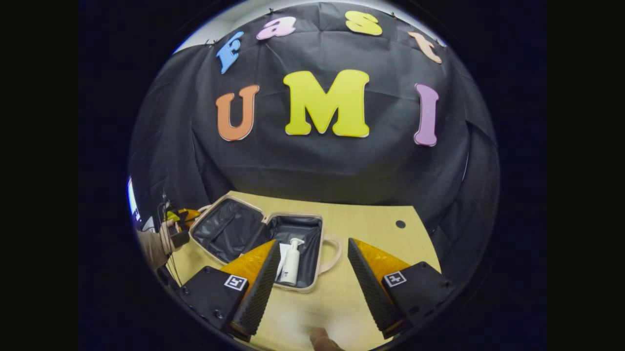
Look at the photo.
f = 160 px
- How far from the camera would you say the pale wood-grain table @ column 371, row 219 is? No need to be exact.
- roughly 26 inches
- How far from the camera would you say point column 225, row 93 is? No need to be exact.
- roughly 26 inches
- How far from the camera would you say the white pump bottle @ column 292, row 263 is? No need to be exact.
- roughly 17 inches
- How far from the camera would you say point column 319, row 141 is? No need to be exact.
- roughly 26 inches
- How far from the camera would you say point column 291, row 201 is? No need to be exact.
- roughly 33 inches
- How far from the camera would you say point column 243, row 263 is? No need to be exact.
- roughly 4 inches
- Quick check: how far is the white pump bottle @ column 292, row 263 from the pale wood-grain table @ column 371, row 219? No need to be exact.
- roughly 16 inches
